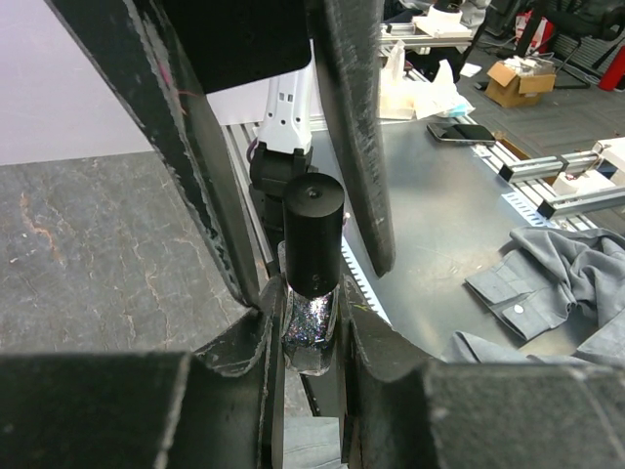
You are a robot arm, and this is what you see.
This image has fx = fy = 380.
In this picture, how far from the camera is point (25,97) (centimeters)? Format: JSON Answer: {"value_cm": 62.6}
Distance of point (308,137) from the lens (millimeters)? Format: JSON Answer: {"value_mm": 472}
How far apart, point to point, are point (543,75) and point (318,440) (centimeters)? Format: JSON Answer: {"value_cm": 319.1}
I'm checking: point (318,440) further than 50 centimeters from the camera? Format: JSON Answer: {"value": false}
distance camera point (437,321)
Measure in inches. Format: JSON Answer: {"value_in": 19.9}
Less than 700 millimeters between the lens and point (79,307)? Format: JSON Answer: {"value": true}
